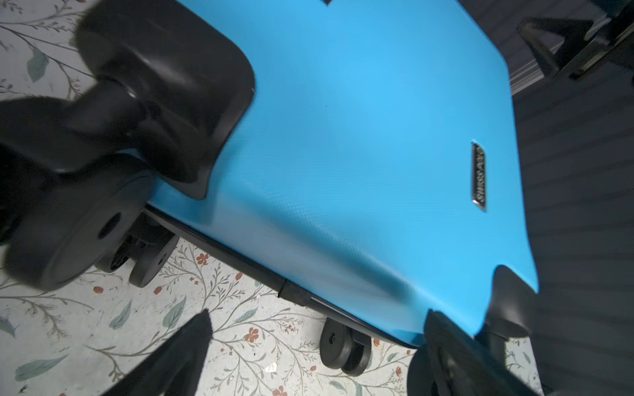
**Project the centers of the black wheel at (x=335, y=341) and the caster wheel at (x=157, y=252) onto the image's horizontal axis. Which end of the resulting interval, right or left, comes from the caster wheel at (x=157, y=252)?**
left

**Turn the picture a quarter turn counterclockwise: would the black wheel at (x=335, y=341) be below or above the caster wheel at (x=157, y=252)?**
above

